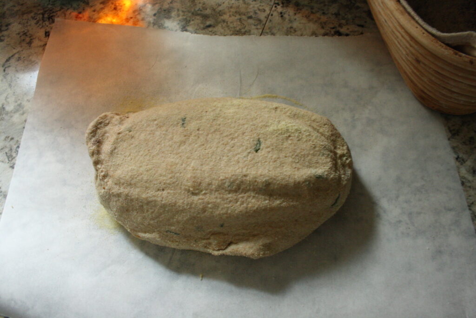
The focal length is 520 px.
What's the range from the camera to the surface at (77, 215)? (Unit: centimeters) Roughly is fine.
Approximately 52 centimeters.
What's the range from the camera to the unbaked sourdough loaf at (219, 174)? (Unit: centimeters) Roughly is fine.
Approximately 45 centimeters.
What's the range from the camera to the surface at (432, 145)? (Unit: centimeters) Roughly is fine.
Approximately 53 centimeters.
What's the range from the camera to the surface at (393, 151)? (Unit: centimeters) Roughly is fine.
Approximately 53 centimeters.
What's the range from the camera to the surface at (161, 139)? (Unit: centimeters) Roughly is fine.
Approximately 48 centimeters.
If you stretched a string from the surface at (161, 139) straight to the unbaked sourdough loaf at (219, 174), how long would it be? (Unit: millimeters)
Roughly 67 millimeters.
